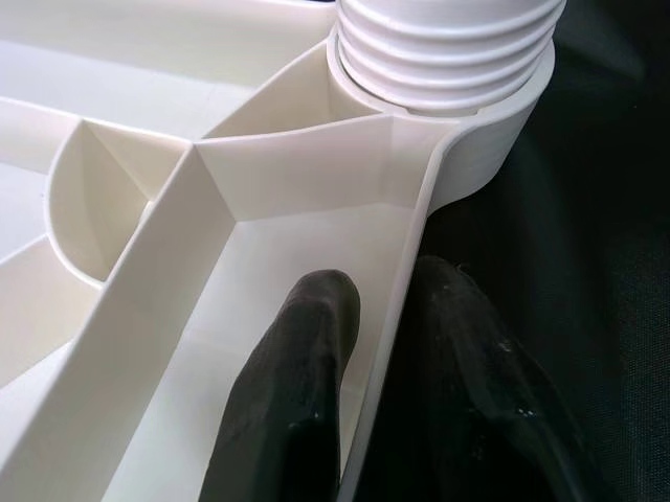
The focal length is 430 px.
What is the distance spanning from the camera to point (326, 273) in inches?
3.70

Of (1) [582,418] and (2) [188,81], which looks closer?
(1) [582,418]

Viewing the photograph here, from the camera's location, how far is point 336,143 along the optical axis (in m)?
0.108

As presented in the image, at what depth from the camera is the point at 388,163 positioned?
0.114m

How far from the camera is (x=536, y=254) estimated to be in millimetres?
118

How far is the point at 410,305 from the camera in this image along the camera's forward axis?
0.280 ft

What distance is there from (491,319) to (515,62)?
0.056 metres

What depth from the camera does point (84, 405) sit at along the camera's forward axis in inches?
3.64

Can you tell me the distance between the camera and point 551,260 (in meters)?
0.117

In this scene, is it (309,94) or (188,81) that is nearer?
(309,94)

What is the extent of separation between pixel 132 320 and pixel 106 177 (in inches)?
1.98

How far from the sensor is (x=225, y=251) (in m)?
0.137

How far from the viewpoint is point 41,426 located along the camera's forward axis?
0.082 metres

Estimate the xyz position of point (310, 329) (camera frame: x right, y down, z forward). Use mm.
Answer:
(-4, 12, 67)

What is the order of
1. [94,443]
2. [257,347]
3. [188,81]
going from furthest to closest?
[188,81], [94,443], [257,347]

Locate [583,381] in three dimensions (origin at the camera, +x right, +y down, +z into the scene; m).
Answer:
(0.058, 0.031, 0.100)

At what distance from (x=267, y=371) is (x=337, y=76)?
7.8 cm

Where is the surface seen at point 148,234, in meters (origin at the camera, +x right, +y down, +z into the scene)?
(-0.047, -0.004, 0.105)

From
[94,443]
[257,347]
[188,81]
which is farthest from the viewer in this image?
[188,81]

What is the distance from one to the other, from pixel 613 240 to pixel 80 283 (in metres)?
0.144

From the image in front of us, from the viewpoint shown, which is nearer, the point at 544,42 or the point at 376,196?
the point at 544,42

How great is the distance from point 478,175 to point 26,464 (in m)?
0.120

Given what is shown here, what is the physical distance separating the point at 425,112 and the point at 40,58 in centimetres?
18.2
